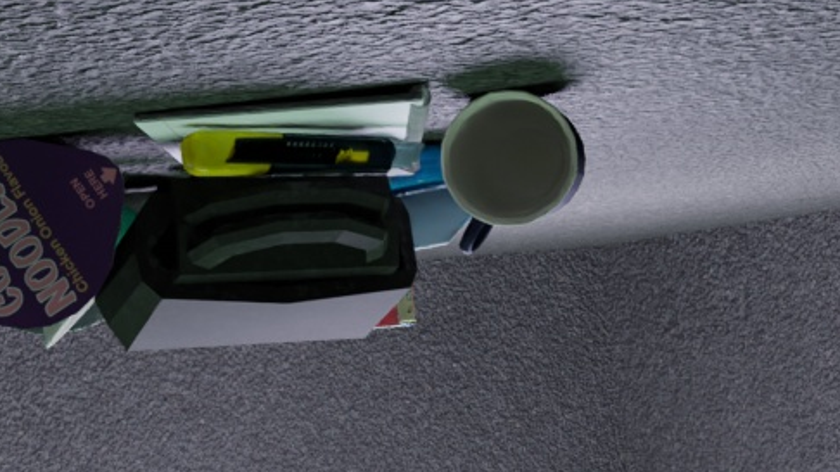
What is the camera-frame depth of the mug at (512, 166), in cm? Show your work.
Edge pixels: (440, 158), (585, 158)
Actual span across the view ≈ 9.5 cm
Apparent span = 585 - 440 = 145 px
Focal length ≈ 1590 px
Distance = focal length * actual span / apparent span = 1590 * 9.5 / 145 = 104.2 cm
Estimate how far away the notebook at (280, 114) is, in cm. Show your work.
Edge pixels: (134, 124), (430, 98)
Actual span across the view ≈ 19.9 cm
Apparent span = sqrt((430 - 134)^2 + (124 - 98)^2) = 297 px
Distance = focal length * actual span / apparent span = 1590 * 19.9 / 297 = 106.5 cm
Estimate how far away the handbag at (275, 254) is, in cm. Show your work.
Edge pixels: (96, 296), (416, 278)
Actual span across the view ≈ 21.7 cm
Apparent span = sqrt((416 - 96)^2 + (296 - 278)^2) = 321 px
Distance = focal length * actual span / apparent span = 1590 * 21.7 / 321 = 107.5 cm
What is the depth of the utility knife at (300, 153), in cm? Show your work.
Edge pixels: (180, 153), (420, 153)
Actual span across the view ≈ 15.4 cm
Apparent span = 420 - 180 = 240 px
Distance = focal length * actual span / apparent span = 1590 * 15.4 / 240 = 102.0 cm
